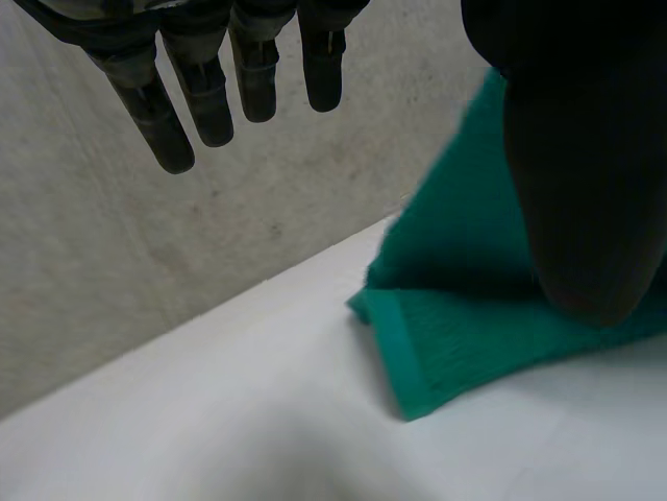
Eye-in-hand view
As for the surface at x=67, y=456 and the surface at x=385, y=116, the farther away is the surface at x=385, y=116.
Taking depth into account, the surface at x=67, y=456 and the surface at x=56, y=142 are 396 millimeters apart.
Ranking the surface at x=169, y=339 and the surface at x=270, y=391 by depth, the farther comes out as the surface at x=169, y=339.
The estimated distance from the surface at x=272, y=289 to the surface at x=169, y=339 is 162 millimeters.
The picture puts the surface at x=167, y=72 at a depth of 607 millimeters.
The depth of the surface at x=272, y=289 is 627 millimeters.
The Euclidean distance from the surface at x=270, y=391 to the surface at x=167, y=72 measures 514 millimeters.
